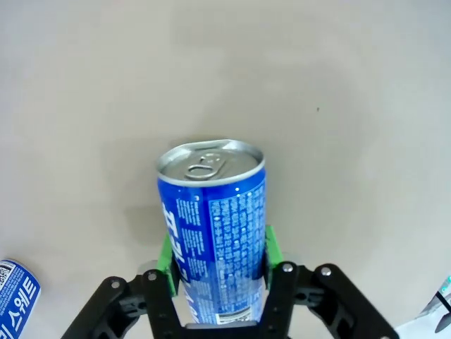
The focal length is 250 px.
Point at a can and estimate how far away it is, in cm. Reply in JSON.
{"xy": [212, 181], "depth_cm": 10.8}
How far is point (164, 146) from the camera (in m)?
0.143
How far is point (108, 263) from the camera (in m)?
0.177
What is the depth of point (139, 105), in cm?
13.2
